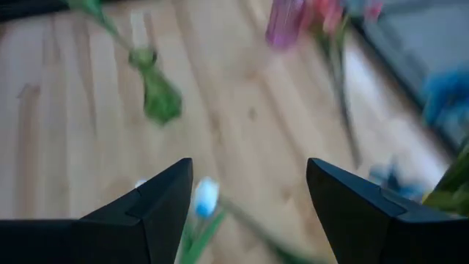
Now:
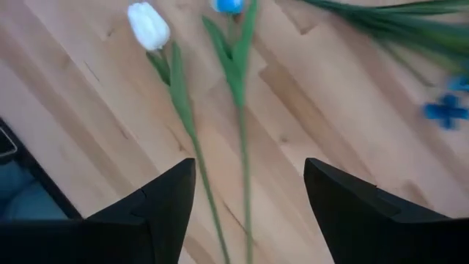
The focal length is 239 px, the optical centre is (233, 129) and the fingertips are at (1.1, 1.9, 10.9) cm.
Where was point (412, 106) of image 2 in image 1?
out of view
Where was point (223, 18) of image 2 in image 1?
[196, 219]
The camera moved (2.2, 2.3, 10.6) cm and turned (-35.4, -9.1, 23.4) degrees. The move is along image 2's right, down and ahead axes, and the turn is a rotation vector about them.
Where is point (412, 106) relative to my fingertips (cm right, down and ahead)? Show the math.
Same point in image 1: out of view, so can't triangulate
Depth: about 22.8 cm
Right of the camera: about 17.4 cm
Down from the camera: about -2.2 cm
Offset = (right, down, depth) - fingertips = (17.4, -2.2, 22.8) - (1.1, 1.9, 10.9) = (16.3, -4.1, 11.9) cm
Between the fingers? no
